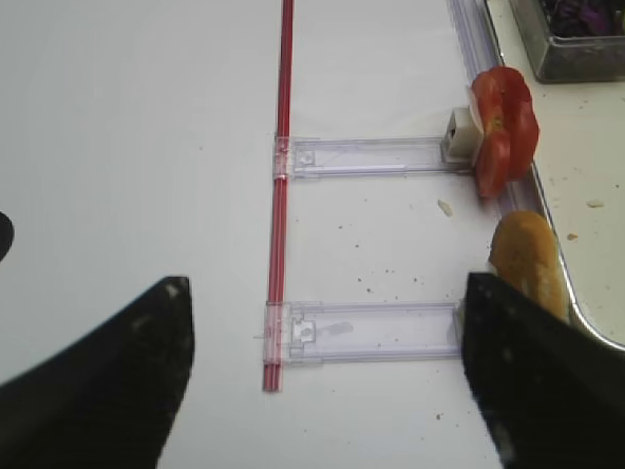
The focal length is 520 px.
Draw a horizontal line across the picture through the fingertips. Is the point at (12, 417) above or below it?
below
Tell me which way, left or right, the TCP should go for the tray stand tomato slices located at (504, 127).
right
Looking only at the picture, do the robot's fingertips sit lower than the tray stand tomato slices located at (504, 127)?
yes
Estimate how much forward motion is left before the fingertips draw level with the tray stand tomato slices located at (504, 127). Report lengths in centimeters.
24.0 cm
